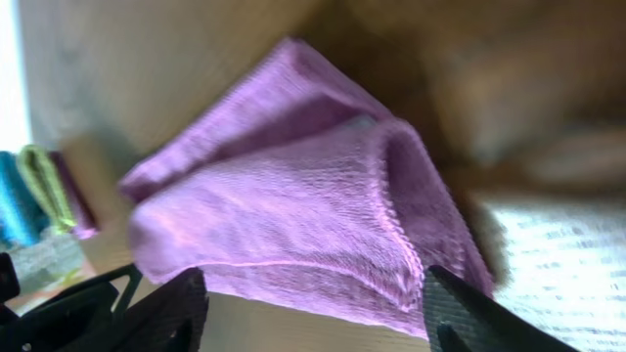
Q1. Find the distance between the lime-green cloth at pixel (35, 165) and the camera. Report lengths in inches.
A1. 19.4 inches.

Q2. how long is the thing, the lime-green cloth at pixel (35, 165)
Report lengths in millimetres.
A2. 149 millimetres.

